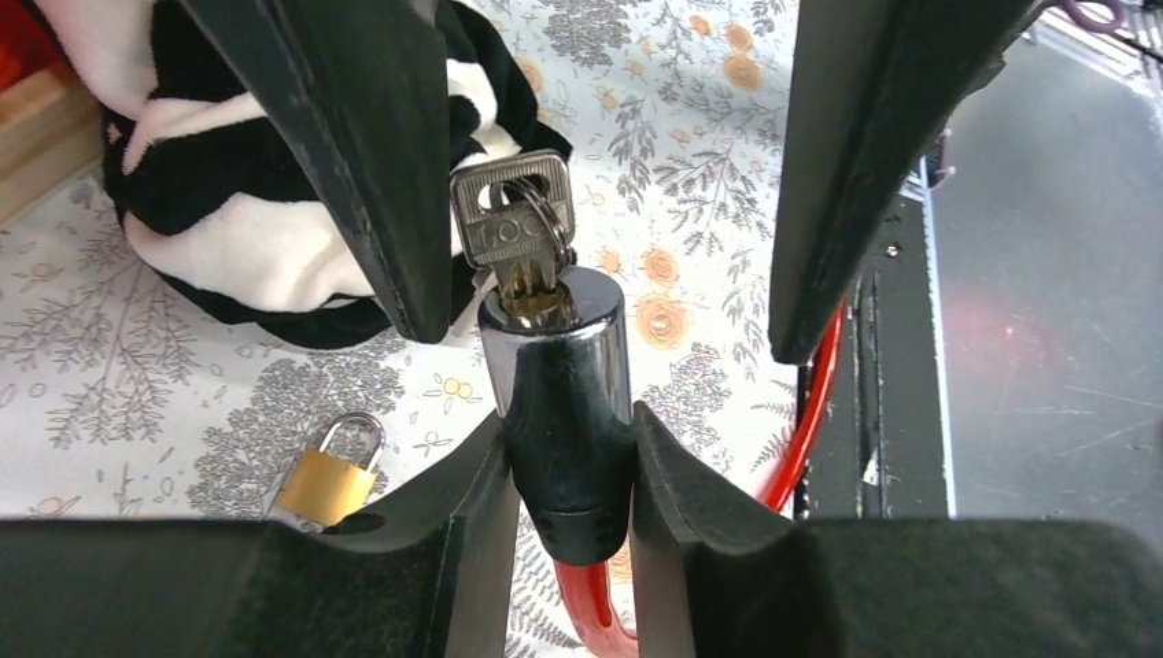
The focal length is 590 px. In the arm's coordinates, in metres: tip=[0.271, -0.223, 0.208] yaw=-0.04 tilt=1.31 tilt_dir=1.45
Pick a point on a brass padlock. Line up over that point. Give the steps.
Brass padlock: pixel (328, 483)
Going straight down, the gripper lands at: (575, 409)
Gap right in the picture ≈ -0.074 m
Gap up in the picture ≈ 0.009 m (as if seen from straight overhead; perspective puts the point's pixel below the landing spot)
Picture right, in the arm's axes = (cos(yaw), sin(yaw)) = (cos(-0.04), sin(-0.04)) = (0.999, -0.040)
Picture up, in the arm's axes = (-sin(yaw), cos(yaw)) = (0.040, 0.999)
Move = gap right × picture right + gap up × picture up = -0.074 × (0.999, -0.040) + 0.009 × (0.040, 0.999) = (-0.074, 0.012) m
New position = tip + move = (0.271, -0.223) + (-0.074, 0.012) = (0.197, -0.211) m
Length of the move = √((-0.074)² + 0.012²) = 0.075 m
Already lined up (within 0.02 m)? 0.075 ≥ 0.02, so no
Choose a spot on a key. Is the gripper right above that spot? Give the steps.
Key: pixel (519, 232)
Going straight down, the gripper lands at: (575, 409)
Gap right in the picture ≈ -0.027 m
Gap up in the picture ≈ 0.009 m
Picture right, in the arm's axes = (cos(yaw), sin(yaw)) = (cos(-0.04), sin(-0.04)) = (0.999, -0.040)
Picture up, in the arm's axes = (-sin(yaw), cos(yaw)) = (0.040, 0.999)
Move = gap right × picture right + gap up × picture up = -0.027 × (0.999, -0.040) + 0.009 × (0.040, 0.999) = (-0.027, 0.010) m
New position = tip + move = (0.271, -0.223) + (-0.027, 0.010) = (0.244, -0.213) m
Length of the move = √((-0.027)² + 0.010²) = 0.029 m
Lined up (within 0.02 m)? 0.029 ≥ 0.02, so no
